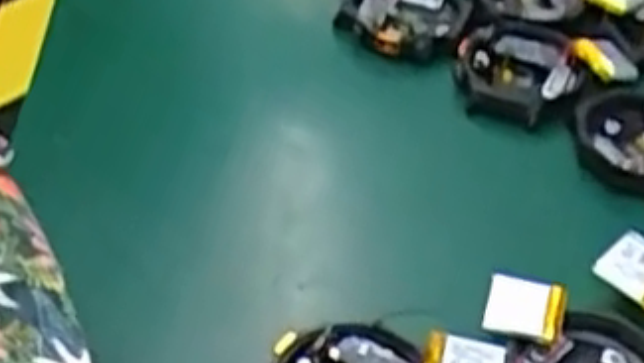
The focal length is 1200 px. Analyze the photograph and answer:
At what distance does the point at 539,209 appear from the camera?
1.639 feet

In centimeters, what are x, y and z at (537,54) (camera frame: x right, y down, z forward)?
(8.8, -5.2, 49.0)

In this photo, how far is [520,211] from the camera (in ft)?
1.713

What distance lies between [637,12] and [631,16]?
0.013 meters

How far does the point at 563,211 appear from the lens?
18.75 inches

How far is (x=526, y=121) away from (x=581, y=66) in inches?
1.52

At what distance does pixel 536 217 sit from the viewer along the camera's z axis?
50.9 centimetres

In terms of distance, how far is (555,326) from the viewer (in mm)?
362

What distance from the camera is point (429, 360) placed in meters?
0.362

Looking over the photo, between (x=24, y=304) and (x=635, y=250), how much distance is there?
0.199 metres

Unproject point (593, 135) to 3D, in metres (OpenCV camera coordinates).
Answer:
(0.105, -0.018, 0.463)

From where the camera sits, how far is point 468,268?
61.0 cm

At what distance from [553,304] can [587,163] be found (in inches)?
3.49

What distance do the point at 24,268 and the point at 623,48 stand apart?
11.99 inches

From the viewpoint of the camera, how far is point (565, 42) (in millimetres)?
493

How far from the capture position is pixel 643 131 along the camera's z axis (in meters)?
0.461

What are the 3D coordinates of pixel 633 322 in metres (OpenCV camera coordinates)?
(0.098, 0.044, 0.375)

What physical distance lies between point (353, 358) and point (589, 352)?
0.076 metres
